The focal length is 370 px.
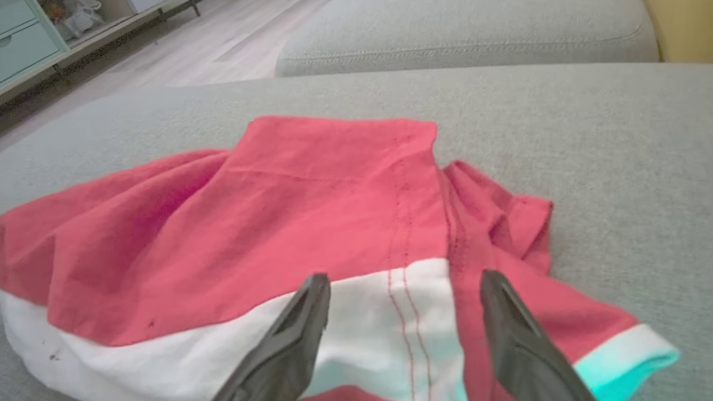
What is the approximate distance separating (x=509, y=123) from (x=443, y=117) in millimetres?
47

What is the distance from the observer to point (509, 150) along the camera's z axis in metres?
0.22

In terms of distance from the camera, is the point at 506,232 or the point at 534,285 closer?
the point at 534,285

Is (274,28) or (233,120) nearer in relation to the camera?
(233,120)

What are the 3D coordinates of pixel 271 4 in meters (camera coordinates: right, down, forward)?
(-0.523, -1.224, 2.603)

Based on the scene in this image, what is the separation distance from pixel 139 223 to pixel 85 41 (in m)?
2.58

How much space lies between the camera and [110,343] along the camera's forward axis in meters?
0.14

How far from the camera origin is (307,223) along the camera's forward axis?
153 mm

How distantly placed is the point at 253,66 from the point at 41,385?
170.8 cm

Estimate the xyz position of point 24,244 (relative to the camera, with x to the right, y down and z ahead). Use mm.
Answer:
(-150, 20, 179)

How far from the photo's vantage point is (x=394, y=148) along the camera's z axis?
166 millimetres

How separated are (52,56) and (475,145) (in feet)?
8.05

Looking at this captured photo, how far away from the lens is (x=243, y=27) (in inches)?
90.62

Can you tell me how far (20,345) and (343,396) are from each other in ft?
0.49

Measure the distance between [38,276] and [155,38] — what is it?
9.438 ft

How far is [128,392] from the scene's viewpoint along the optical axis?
135 mm

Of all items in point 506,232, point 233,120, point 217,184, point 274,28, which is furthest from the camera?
point 274,28

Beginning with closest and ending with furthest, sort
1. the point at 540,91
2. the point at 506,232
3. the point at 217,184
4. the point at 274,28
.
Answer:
the point at 506,232 < the point at 217,184 < the point at 540,91 < the point at 274,28

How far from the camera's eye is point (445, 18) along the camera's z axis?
53.6cm

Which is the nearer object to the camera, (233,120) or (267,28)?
(233,120)

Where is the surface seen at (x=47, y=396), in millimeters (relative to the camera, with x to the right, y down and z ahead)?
(-149, 94, 179)

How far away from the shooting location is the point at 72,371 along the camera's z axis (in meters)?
0.15

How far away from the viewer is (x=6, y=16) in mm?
1858
